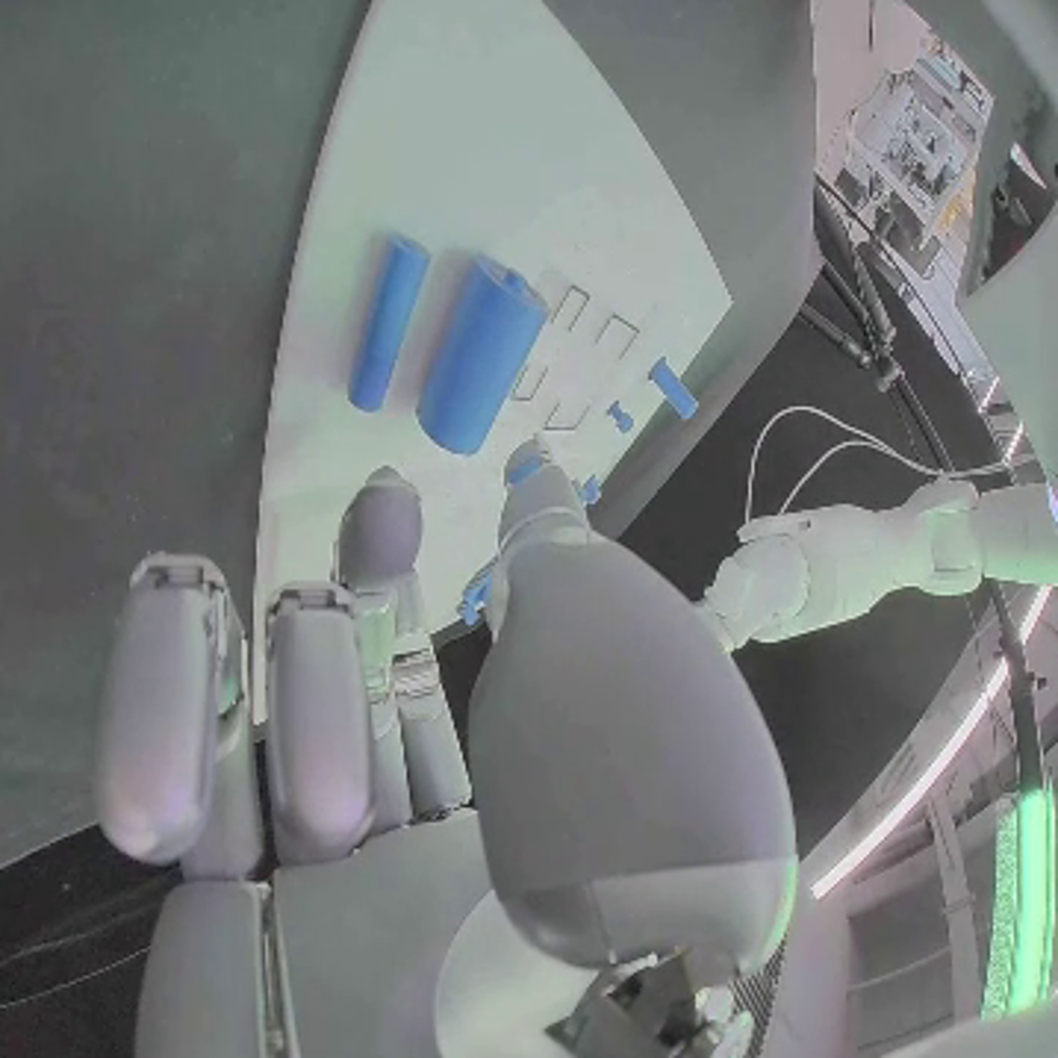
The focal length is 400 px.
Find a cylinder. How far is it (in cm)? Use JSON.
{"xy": [499, 316], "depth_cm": 12.9}
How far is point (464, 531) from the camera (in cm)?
30.4
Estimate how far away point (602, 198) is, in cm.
13.9
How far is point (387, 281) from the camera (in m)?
0.113
